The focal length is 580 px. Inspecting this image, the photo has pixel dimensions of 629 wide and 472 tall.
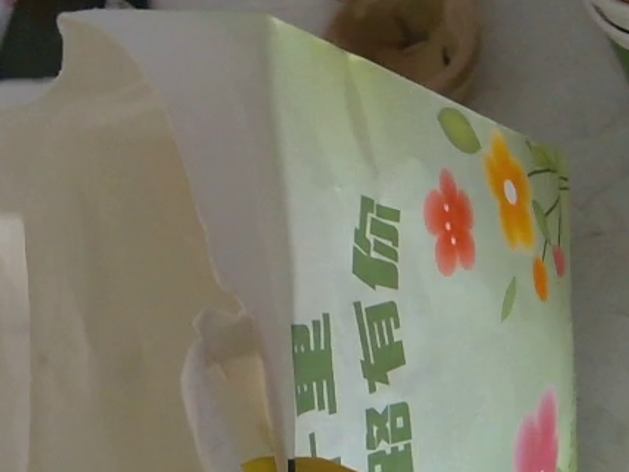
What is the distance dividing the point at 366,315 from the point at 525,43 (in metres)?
0.316

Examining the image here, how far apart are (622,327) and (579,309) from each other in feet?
0.074

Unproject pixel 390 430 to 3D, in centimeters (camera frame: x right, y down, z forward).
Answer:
(1.8, 4.6, 13.7)

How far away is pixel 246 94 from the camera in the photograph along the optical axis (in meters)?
0.109

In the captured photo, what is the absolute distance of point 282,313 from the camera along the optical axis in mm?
103

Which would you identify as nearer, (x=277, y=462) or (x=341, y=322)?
(x=277, y=462)

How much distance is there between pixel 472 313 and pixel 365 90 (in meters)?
0.081

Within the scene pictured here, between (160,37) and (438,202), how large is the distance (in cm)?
9.6

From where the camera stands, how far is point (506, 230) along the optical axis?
21.4 cm

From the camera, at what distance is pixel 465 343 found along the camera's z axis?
0.178m

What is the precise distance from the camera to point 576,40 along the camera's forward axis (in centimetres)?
37.1

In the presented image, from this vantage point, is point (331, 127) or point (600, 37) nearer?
point (331, 127)

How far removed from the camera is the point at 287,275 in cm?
10.8

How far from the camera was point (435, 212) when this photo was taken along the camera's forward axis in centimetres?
17.2

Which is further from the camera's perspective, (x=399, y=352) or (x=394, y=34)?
(x=394, y=34)

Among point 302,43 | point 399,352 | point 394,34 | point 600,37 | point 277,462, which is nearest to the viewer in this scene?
point 277,462

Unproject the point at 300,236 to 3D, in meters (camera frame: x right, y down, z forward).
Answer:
(-0.003, 0.000, 0.115)

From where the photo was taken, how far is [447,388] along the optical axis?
16.5 cm

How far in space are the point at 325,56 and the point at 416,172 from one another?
49mm

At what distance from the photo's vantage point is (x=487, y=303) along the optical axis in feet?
0.638

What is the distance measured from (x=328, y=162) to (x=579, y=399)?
0.820ft

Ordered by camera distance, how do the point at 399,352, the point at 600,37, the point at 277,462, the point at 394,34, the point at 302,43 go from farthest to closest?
the point at 394,34
the point at 600,37
the point at 399,352
the point at 302,43
the point at 277,462

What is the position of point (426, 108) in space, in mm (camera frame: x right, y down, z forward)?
(33, -38, 176)
